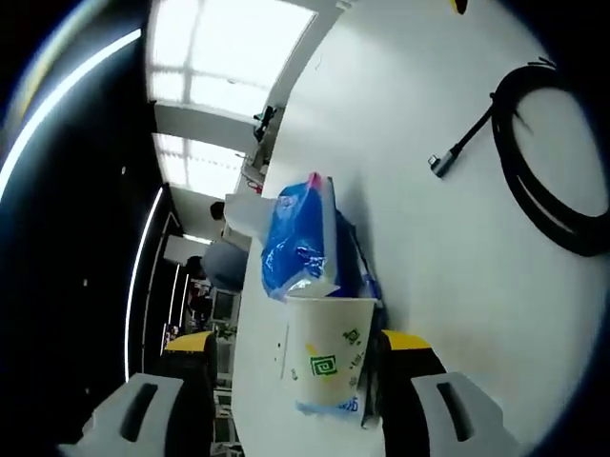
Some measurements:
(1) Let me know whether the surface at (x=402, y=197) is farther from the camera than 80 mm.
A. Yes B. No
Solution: A.
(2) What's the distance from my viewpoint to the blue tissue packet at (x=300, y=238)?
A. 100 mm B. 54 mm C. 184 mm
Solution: C.
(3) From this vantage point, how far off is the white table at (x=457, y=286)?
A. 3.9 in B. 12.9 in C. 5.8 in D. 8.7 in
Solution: A.
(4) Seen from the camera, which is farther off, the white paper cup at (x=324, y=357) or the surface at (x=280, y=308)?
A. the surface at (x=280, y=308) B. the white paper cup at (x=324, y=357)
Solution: A.
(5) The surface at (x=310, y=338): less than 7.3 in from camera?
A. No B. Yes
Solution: B.
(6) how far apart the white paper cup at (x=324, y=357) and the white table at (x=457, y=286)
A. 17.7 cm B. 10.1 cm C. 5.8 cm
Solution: B.
